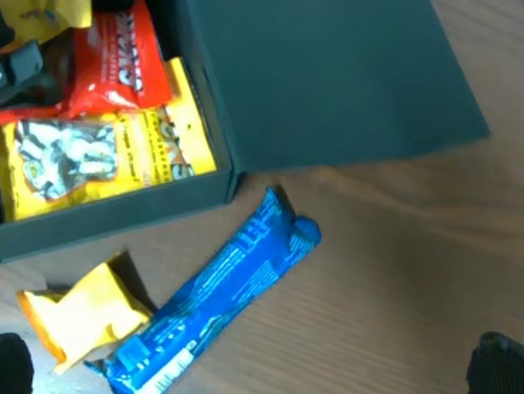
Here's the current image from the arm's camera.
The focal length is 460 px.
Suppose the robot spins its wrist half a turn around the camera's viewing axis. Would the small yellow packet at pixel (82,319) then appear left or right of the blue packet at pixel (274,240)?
Right
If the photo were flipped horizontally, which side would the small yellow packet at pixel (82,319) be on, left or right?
Right
